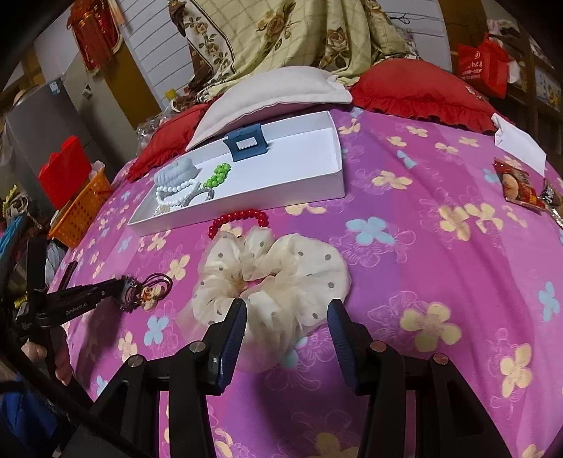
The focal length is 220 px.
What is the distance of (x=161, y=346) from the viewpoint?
174 millimetres

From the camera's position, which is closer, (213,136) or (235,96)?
(235,96)

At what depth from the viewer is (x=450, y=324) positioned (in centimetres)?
11.1

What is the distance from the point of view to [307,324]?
0.136m

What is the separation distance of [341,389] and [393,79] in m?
0.524

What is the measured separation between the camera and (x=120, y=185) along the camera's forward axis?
0.617 metres

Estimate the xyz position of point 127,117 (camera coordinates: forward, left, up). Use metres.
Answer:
(1.063, 1.149, 0.978)

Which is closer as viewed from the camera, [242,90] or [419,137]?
[419,137]

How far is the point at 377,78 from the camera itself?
33.6cm

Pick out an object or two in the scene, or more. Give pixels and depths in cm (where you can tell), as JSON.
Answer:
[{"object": "white paper", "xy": [517, 144]}, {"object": "cream dotted scrunchie", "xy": [274, 278], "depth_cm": 15.5}, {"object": "white tray", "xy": [282, 196], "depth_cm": 22.4}, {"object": "red bead bracelet", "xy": [239, 217]}]

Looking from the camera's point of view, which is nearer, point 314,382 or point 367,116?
point 314,382

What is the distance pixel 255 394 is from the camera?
0.417 feet

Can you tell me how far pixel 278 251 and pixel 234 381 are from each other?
10.4cm

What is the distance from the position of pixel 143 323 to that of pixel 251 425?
0.166m

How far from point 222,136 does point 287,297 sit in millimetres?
509

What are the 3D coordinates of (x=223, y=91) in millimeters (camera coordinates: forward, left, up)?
(730, 259, 689)

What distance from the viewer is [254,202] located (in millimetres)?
235

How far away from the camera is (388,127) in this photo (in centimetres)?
29.0
